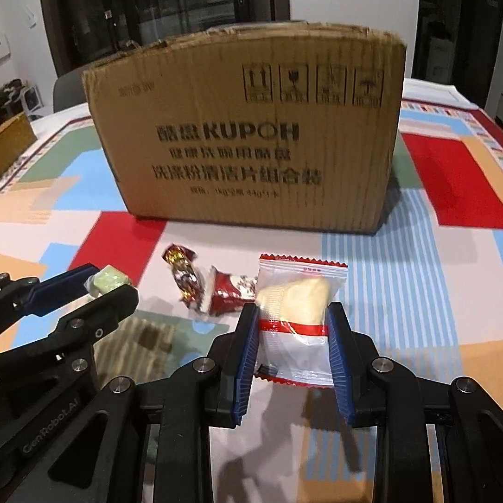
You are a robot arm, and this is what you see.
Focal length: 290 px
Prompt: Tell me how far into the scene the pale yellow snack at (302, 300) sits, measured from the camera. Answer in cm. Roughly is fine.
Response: 12 cm

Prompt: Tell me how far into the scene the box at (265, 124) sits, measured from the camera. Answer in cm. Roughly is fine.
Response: 17 cm

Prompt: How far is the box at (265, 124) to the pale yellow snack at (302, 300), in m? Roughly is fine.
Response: 0.11 m

